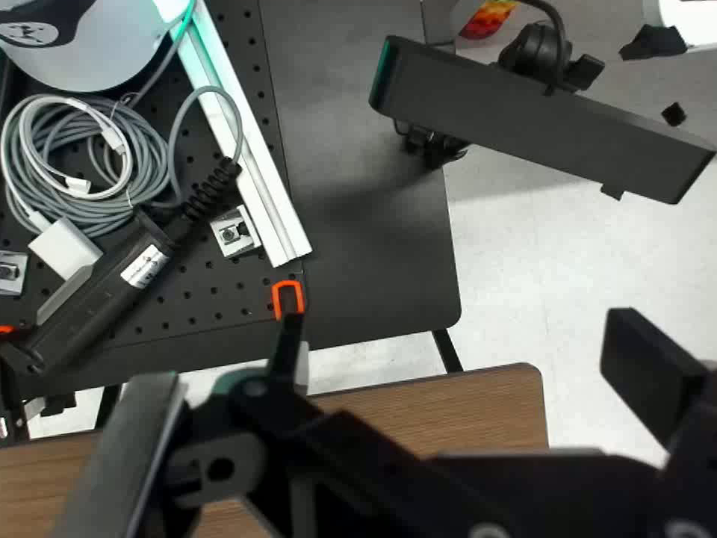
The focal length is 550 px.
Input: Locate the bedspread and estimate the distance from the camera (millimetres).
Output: I don't see any bedspread in this image.
Input: closest to cam between the surface at (427, 401) and the surface at (604, 266)?
Output: The surface at (427, 401)
Input: How far back from the lens is the wooden table at (479, 407)?
Output: 623 millimeters
